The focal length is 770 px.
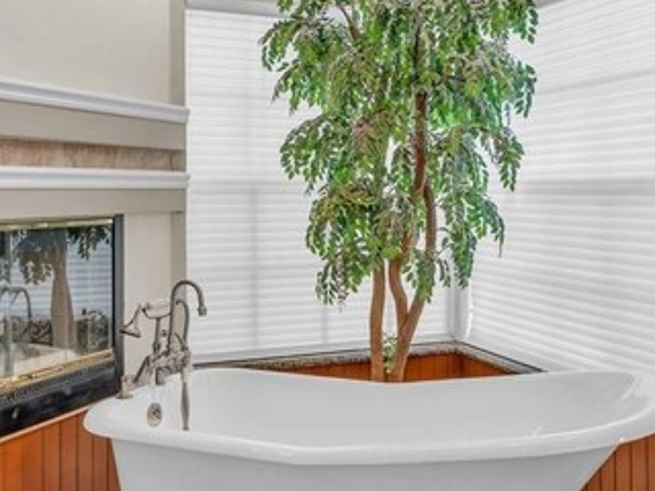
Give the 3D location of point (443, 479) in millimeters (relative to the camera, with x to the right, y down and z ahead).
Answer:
(306, 613, 2033)

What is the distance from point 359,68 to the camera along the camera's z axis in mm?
2675

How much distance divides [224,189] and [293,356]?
83 centimetres

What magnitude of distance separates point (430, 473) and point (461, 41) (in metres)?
1.45

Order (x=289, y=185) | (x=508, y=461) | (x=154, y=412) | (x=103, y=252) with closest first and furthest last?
(x=508, y=461)
(x=154, y=412)
(x=103, y=252)
(x=289, y=185)

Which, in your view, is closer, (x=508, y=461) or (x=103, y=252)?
(x=508, y=461)

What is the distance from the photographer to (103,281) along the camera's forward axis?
3.01 metres

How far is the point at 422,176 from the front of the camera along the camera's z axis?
9.39 ft

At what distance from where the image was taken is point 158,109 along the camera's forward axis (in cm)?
311

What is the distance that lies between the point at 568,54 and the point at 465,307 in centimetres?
134

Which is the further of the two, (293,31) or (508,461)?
(293,31)

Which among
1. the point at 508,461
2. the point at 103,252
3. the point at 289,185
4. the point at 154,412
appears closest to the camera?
the point at 508,461

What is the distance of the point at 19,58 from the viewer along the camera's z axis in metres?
2.56

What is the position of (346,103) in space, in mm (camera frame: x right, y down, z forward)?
(72, -513, 2731)

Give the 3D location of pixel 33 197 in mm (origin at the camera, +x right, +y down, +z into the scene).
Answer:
(-974, -164, 2614)

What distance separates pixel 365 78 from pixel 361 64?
0.05 m

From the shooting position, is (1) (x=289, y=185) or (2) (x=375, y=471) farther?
(1) (x=289, y=185)

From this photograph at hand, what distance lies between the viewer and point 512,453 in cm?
196

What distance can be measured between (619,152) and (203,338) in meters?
1.92

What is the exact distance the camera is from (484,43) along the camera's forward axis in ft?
8.88

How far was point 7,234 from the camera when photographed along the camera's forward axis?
261 cm

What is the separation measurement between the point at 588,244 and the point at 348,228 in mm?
938

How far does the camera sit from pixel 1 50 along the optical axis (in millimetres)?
2493
